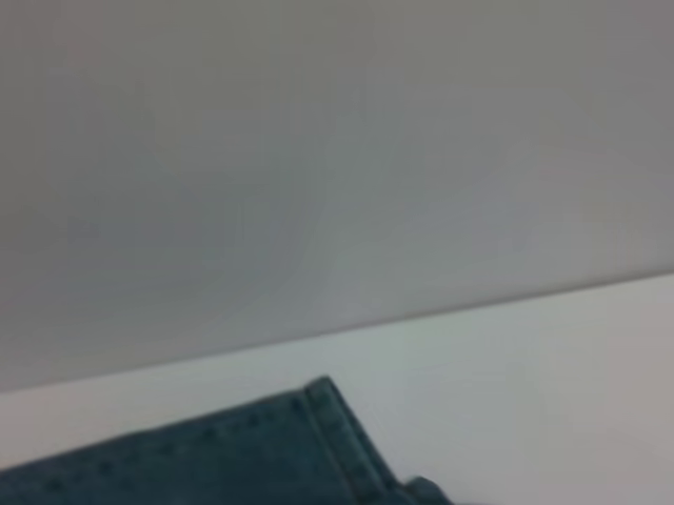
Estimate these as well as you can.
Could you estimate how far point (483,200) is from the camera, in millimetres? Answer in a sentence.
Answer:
The distance from the camera to point (483,200) is 413 millimeters.
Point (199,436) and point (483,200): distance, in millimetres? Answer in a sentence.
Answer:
The segment joining point (199,436) and point (483,200) has a length of 232 millimeters.
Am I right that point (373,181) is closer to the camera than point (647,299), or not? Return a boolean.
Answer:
True
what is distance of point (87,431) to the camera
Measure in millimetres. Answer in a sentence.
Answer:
Along the camera's viewing axis, point (87,431) is 407 millimeters out.
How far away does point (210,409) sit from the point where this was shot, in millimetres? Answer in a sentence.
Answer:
In camera coordinates, point (210,409) has a depth of 413 millimeters.
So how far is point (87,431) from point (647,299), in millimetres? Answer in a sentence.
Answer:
A string stretched from point (87,431) to point (647,299) would measure 389 millimeters.
